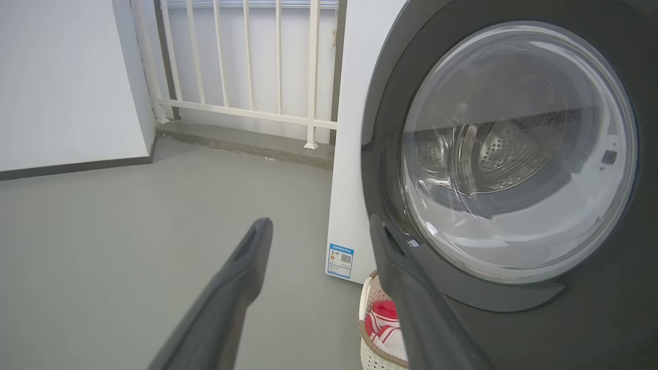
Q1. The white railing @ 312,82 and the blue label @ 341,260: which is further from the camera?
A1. The white railing

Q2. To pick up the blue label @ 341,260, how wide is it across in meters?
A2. 0.065 metres

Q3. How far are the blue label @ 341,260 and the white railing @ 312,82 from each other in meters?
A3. 0.848 metres

